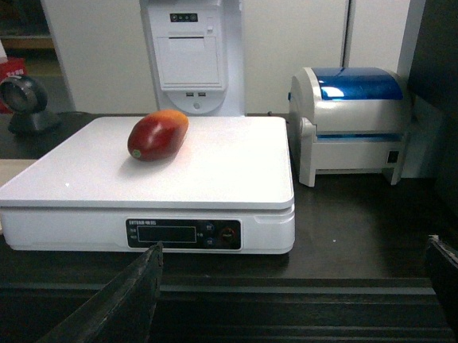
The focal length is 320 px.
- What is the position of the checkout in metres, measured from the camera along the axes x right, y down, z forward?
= (0.073, 0.181, 0.404)
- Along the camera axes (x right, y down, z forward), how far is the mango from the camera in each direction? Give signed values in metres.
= (-0.128, -0.058, 0.406)
